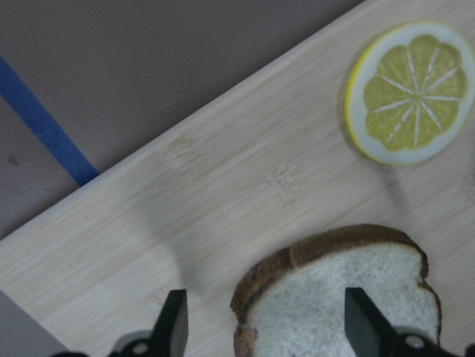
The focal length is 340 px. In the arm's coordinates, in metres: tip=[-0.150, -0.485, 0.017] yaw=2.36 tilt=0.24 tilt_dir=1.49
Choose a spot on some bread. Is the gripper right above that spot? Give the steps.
Bread: at (341, 298)
Spot straight below the gripper: (265, 305)
Error right in the picture ≈ 0.035 m
Error up in the picture ≈ 0.003 m
Picture right, in the arm's axes = (cos(yaw), sin(yaw)) = (cos(2.36), sin(2.36)) = (-0.710, 0.704)
Picture up, in the arm's axes = (-sin(yaw), cos(yaw)) = (-0.704, -0.710)
Move = error right * picture right + error up * picture up = 0.035 * (-0.710, 0.704) + 0.003 * (-0.704, -0.710) = (-0.027, 0.023) m
Target = tip + move = (-0.150, -0.485) + (-0.027, 0.023) = (-0.177, -0.462) m
Distance to move = sqrt((-0.027)^2 + 0.023^2) = 0.035 m
Lined up (within 0.02 m)? 0.035 >= 0.02, so no
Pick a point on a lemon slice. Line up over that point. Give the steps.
Lemon slice: at (408, 94)
Spot straight below the gripper: (265, 305)
Error right in the picture ≈ 0.060 m
Error up in the picture ≈ 0.095 m
Picture right, in the arm's axes = (cos(yaw), sin(yaw)) = (cos(2.36), sin(2.36)) = (-0.710, 0.704)
Picture up, in the arm's axes = (-sin(yaw), cos(yaw)) = (-0.704, -0.710)
Move = error right * picture right + error up * picture up = 0.060 * (-0.710, 0.704) + 0.095 * (-0.704, -0.710) = (-0.109, -0.025) m
Target = tip + move = (-0.150, -0.485) + (-0.109, -0.025) = (-0.259, -0.510) m
Distance to move = sqrt((-0.109)^2 + (-0.025)^2) = 0.112 m
Lined up before the move (within 0.02 m)? 0.112 >= 0.02, so no
